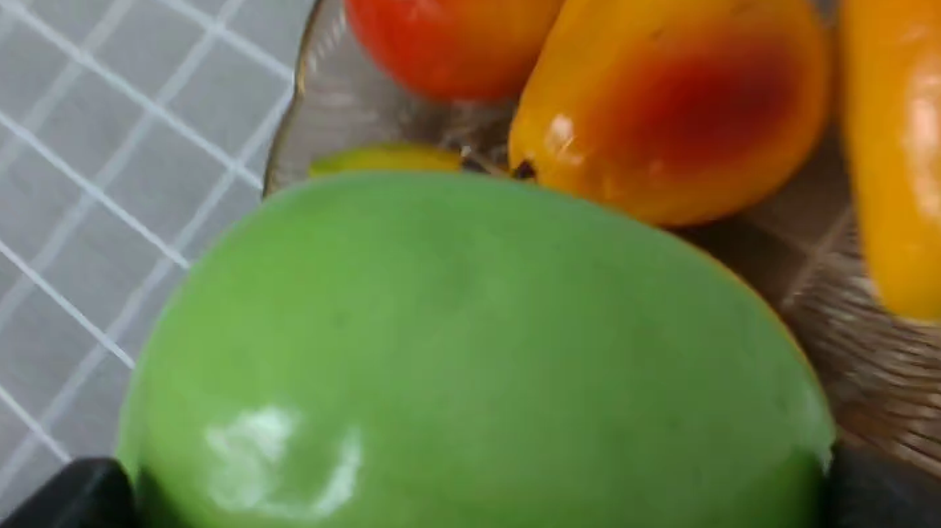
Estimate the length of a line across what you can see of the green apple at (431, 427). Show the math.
Real size ≈ 6.4 cm
Edge pixels: (121, 427), (834, 427)
Size in the image = 834 - 121 = 713 px
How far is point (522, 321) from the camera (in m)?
0.096
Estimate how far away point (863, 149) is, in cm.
30.3
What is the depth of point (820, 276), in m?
0.330
